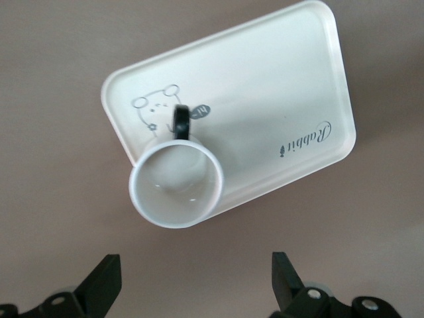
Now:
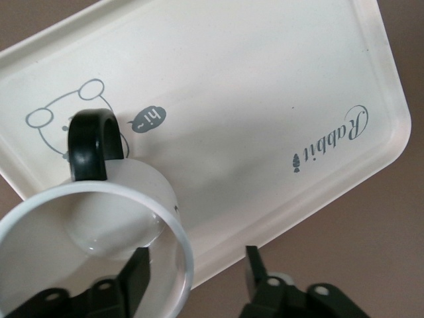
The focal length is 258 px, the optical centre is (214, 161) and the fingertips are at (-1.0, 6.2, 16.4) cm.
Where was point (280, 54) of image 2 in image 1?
[282, 84]
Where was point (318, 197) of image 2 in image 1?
[293, 174]
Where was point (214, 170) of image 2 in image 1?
[232, 148]
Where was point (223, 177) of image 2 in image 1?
[237, 153]
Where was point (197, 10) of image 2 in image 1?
[238, 53]
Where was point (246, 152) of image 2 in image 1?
[253, 140]
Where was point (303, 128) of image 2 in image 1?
[289, 130]
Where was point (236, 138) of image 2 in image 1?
[248, 130]
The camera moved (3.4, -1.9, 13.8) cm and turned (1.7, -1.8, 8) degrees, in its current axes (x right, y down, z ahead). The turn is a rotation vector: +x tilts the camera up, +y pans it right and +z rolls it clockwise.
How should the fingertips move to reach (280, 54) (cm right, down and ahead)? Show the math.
In image 1: (282, 84)
Lens distortion: small
Corrected for the turn = (282, 84) rotated by (-1.7, 1.8, -8) degrees = (279, 82)
Parallax in y = 82 - 54 = 28 px
Pixels from centre = 82 - 161 = -79 px
Depth = (focal length * move down - pixels from centre * move ahead) / parallax = (258 * (-1.9) - (-79) * 13.8) / 28 = (-490.2 - (-1090.2)) / 28 = 600 / 28 = 21.4 cm
Right of the camera: about 5.6 cm
Down from the camera: about -9.0 cm
From the fingertips = (right, down, depth) - fingertips = (5.6, -9.0, 21.4) - (-1.0, 6.2, 16.4) = (6.6, -15.2, 5.0) cm
Between the fingers? no
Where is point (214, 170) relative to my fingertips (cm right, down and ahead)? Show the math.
In image 1: (232, 148)
Lens distortion: small
Corrected for the turn = (232, 148) rotated by (-1.7, 1.8, -8) degrees = (239, 153)
Parallax in x = 239 - 214 = 25 px
Pixels from centre = 239 - 214 = 25 px
Depth = (focal length * move right - pixels from centre * move ahead) / parallax = (258 * 3.4 - 25 * 13.8) / 25 = (877.2 - 345) / 25 = 532.2 / 25 = 21.3 cm
Right of the camera = (x - centre x) * depth / focal length = (214 - 214) * 21.3 / 258 = 0.0 cm
Down from the camera = (y - centre y) * depth / focal length = (170 - 161) * 21.3 / 258 = 0.7 cm
From the fingertips = (right, down, depth) - fingertips = (0.0, 0.7, 21.3) - (-1.0, 6.2, 16.4) = (1.0, -5.5, 4.9) cm
Between the fingers? no
